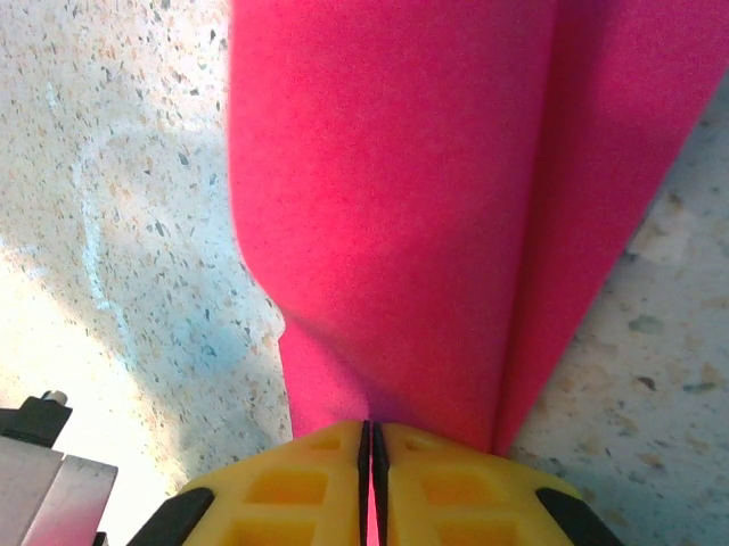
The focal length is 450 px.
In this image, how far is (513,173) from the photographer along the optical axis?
61 millimetres

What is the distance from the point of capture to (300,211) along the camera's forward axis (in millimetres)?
85

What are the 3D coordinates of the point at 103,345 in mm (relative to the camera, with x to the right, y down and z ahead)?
(-110, 28, 185)

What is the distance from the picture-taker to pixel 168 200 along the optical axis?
4.83 inches

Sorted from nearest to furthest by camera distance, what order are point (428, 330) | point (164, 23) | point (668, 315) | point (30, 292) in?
point (668, 315), point (428, 330), point (164, 23), point (30, 292)

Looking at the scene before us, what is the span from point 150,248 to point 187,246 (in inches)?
0.85

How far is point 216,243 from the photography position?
113mm

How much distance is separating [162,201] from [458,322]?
3.69 inches

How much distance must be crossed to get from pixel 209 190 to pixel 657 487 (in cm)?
10.6

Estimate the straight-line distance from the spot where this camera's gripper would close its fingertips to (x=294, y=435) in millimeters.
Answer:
26

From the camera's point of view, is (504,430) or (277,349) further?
(277,349)

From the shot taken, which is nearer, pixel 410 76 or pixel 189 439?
pixel 410 76

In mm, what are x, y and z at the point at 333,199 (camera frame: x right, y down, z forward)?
(-6, -14, 79)

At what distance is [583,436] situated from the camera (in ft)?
0.218

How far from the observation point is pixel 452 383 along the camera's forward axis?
7.6cm

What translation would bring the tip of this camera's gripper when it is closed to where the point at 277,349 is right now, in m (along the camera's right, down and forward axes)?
(-0.023, -0.017, 0.016)

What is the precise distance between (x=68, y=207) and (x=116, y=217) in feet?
0.133

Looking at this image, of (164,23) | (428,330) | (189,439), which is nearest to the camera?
(428,330)

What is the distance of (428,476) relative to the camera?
0.223 ft

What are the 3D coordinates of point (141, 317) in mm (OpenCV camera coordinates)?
(-78, 14, 153)

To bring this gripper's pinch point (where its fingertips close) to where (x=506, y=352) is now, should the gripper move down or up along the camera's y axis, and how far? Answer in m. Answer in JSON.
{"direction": "up", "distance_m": 0.023}

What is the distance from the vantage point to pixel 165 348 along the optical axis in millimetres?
148

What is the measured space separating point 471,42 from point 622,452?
6.1cm

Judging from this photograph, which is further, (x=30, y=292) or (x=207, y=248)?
(x=30, y=292)

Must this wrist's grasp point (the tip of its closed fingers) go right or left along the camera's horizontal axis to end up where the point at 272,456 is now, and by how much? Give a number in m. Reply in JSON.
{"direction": "left", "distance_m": 0.017}

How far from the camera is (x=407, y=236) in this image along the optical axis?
0.073m

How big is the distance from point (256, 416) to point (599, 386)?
0.090 metres
